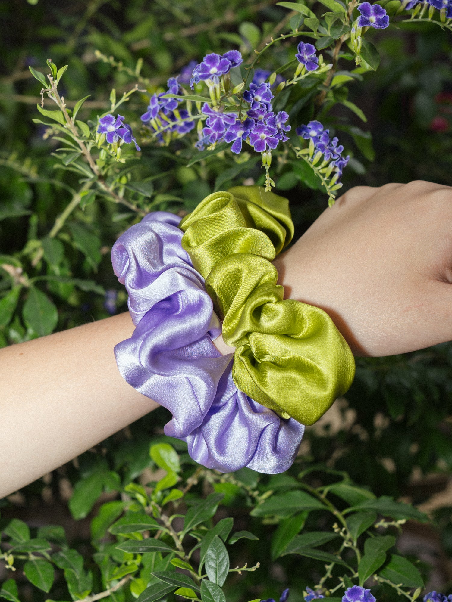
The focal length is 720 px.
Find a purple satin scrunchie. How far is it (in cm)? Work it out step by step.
Location: (191, 355)
Endpoints: (126, 231), (259, 471)
Size in pixels = sqrt((259 - 126)^2 + (471 - 231)^2) = 274 px
True size ≈ 12.0 cm
Distance from the camera = focal length * true size / size in pixels = 720 * 12.0 / 274 = 31.5 cm
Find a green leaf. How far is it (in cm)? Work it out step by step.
Location: (390, 508)
Endpoints: (344, 510), (426, 514)
Size in pixels = sqrt((426 - 344)^2 + (514 - 510)^2) = 82 px
True size ≈ 4.3 cm
Distance from the camera = focal length * true size / size in pixels = 720 * 4.3 / 82 = 37.8 cm
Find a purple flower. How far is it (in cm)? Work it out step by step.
Location: (116, 130)
Endpoints: (99, 119), (139, 149)
Size in pixels = sqrt((139 - 99)^2 + (149 - 119)^2) = 50 px
True size ≈ 2.3 cm
Distance from the camera = focal length * true size / size in pixels = 720 * 2.3 / 50 = 33.1 cm
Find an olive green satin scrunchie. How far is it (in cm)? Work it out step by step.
Location: (258, 309)
Endpoints: (213, 193), (316, 419)
Size in pixels = sqrt((316 - 213)^2 + (419 - 193)^2) = 248 px
True size ≈ 10.8 cm
Distance from the camera = focal length * true size / size in pixels = 720 * 10.8 / 248 = 31.4 cm
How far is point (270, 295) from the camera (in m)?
0.310
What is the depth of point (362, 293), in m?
0.312
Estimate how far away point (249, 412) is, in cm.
32.0
